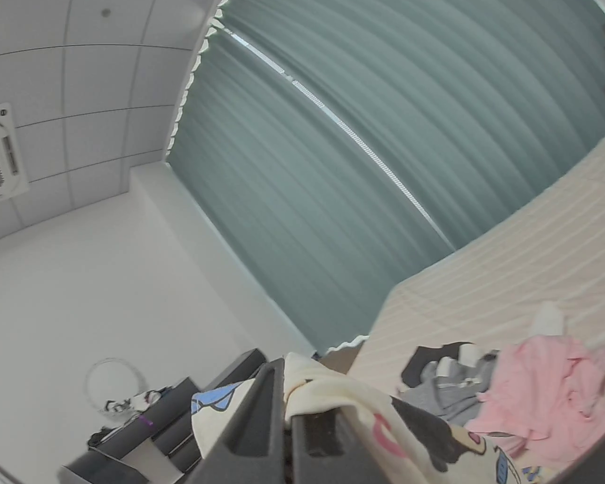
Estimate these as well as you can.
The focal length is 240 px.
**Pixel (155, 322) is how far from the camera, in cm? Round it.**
It's roughly 203 centimetres from the lens.

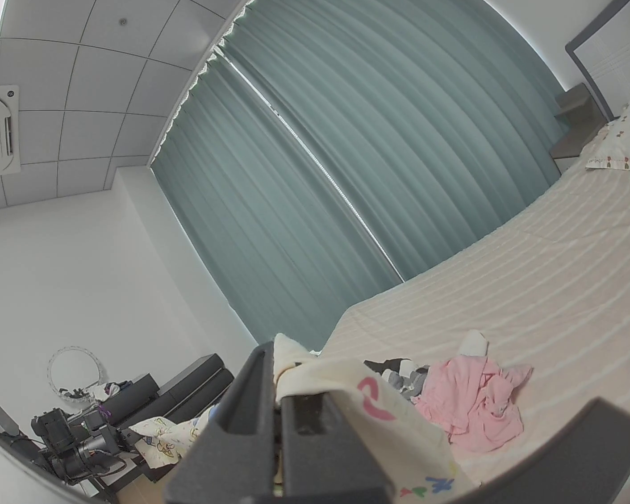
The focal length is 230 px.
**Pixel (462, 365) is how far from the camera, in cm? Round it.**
It's roughly 44 centimetres from the lens.

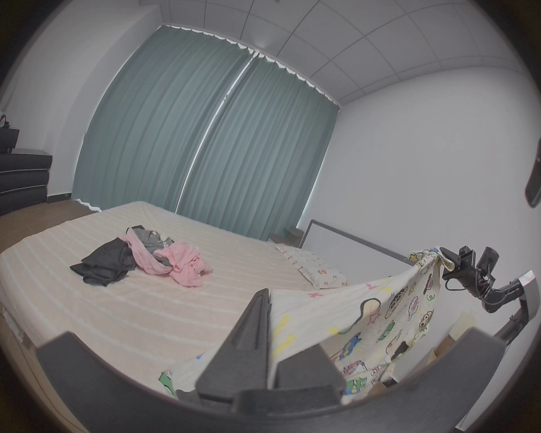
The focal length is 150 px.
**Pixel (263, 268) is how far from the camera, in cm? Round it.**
It's roughly 99 centimetres from the lens.

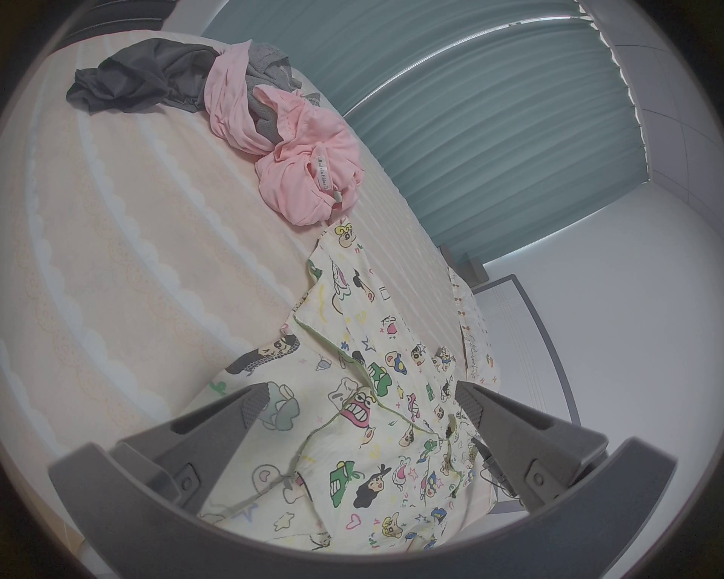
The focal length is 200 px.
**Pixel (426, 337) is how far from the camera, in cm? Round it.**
It's roughly 49 centimetres from the lens.

